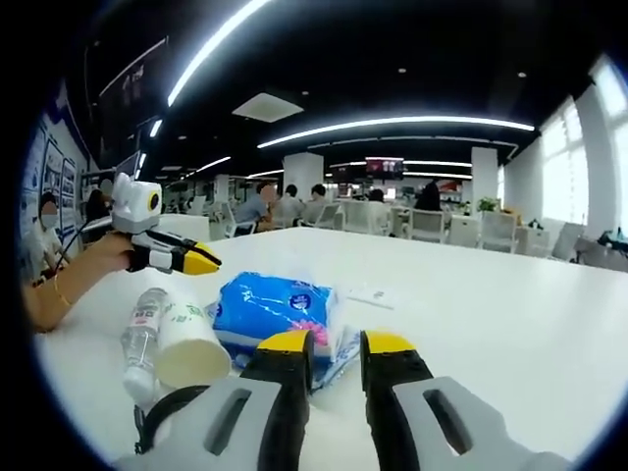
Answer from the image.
**Question:** I'd like to know how much farther pixel (497, 238) is than pixel (450, 314) from where the camera is. A rough figure will do. Reply in plain English.
**Answer:** by 1766mm

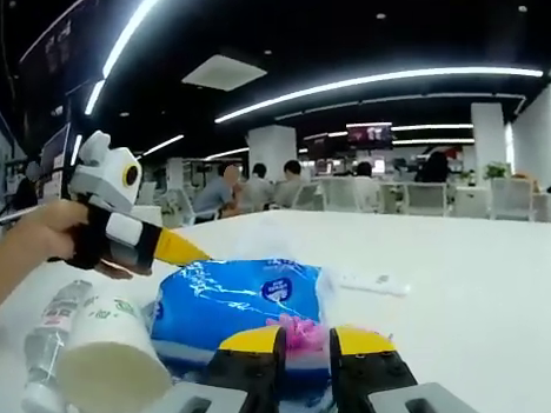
**Question:** I'd like to know how much farther pixel (466, 120) is than pixel (127, 47) from where the camera is. A rough figure will do. Reply in plain English.
**Answer:** by 1669mm

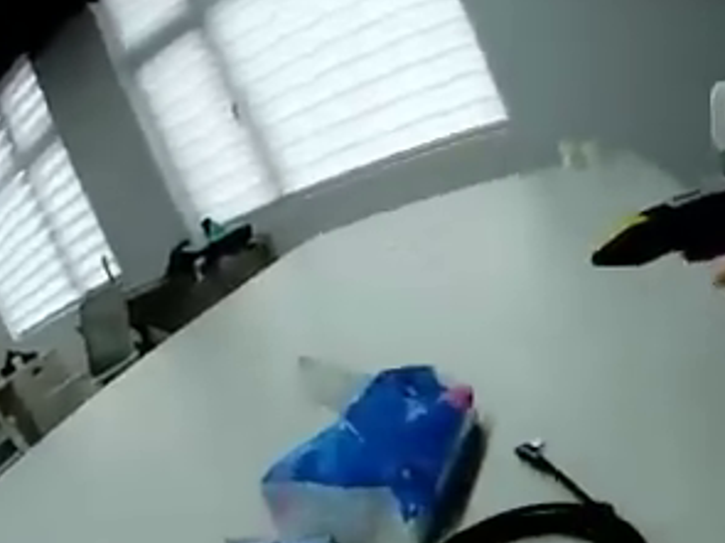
**Question:** I'd like to know how much farther pixel (473, 136) is than pixel (362, 460) from where the camera is. A rough figure will do. Reply in plain English.
**Answer:** by 1763mm

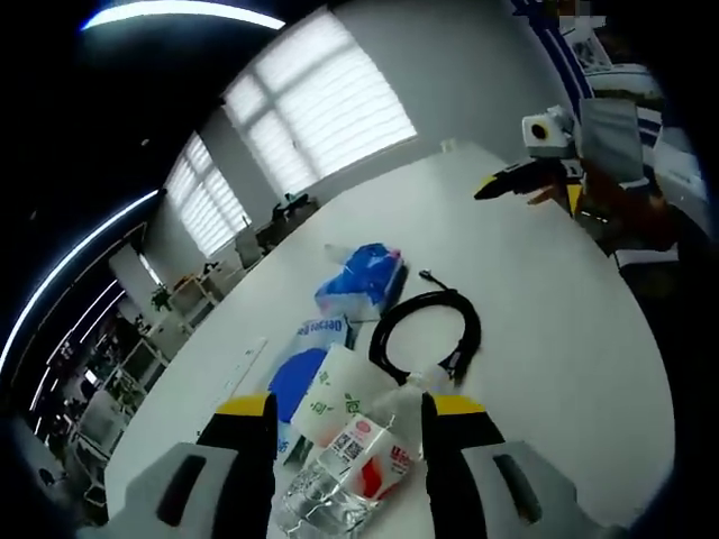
**Question:** I'd like to know how much farther pixel (251, 380) is than pixel (509, 335) from where the camera is. A rough figure will do. Reply in plain English.
**Answer:** by 158mm

